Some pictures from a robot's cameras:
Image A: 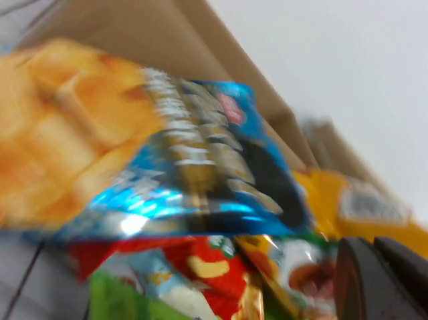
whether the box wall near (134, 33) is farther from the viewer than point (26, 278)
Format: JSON {"answer": true}
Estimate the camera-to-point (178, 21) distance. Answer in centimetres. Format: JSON {"answer_cm": 30.4}
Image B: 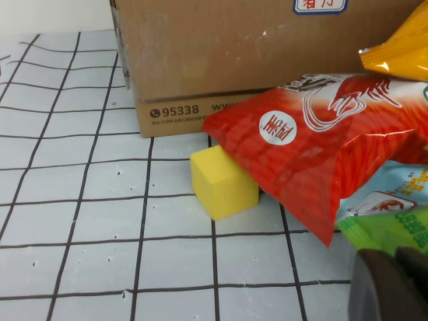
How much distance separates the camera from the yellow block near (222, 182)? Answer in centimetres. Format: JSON {"answer_cm": 28.7}
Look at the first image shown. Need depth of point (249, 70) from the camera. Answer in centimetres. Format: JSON {"answer_cm": 53.7}
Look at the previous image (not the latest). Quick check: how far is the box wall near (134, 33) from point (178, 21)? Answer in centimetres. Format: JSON {"answer_cm": 3.5}
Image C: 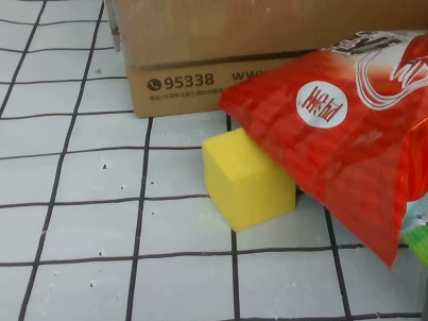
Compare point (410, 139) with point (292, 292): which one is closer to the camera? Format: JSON {"answer": "point (410, 139)"}
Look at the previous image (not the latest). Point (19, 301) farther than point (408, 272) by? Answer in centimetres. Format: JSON {"answer_cm": 16.8}
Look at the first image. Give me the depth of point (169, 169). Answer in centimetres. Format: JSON {"answer_cm": 21.4}
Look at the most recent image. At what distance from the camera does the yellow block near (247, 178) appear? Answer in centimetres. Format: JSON {"answer_cm": 28.7}
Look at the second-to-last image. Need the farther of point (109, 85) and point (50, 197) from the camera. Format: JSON {"answer": "point (109, 85)"}
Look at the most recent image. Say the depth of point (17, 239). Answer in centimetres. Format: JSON {"answer_cm": 31.3}
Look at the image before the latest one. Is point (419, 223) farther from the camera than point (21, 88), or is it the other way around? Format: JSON {"answer": "point (21, 88)"}
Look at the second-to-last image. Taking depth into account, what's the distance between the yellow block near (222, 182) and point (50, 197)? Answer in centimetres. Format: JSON {"answer_cm": 13.0}
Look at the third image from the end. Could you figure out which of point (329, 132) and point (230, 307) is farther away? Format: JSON {"answer": "point (329, 132)"}
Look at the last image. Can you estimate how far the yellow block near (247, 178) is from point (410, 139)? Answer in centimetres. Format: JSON {"answer_cm": 8.3}
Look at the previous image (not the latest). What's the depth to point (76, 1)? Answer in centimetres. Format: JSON {"answer_cm": 53.1}
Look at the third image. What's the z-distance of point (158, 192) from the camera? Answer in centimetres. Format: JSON {"answer_cm": 33.3}
